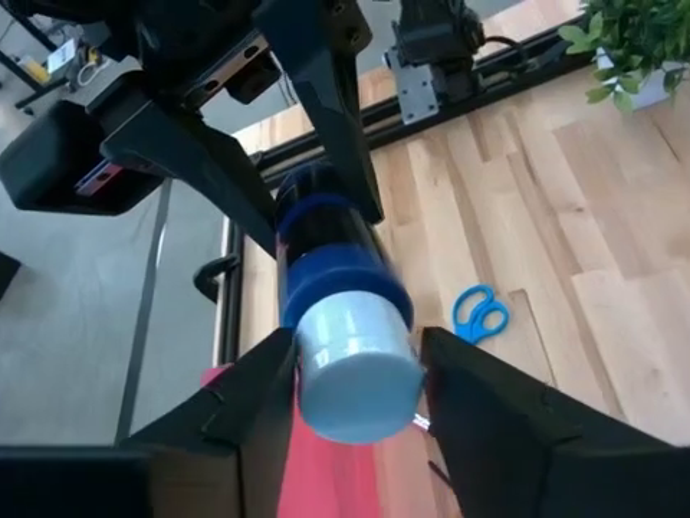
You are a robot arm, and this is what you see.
1. Please identify which of the cap located at (x=355, y=363) and the surface at (x=627, y=369) is nearest the camera. Answer in JSON.
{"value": "cap located at (x=355, y=363)"}
2. How far does the camera sit from the surface at (x=661, y=251)? (in mm) Answer in JSON.
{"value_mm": 463}
3. Length of the straight line joining the cap located at (x=355, y=363) and the surface at (x=250, y=58)? (in mm) Answer in JSON.
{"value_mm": 133}
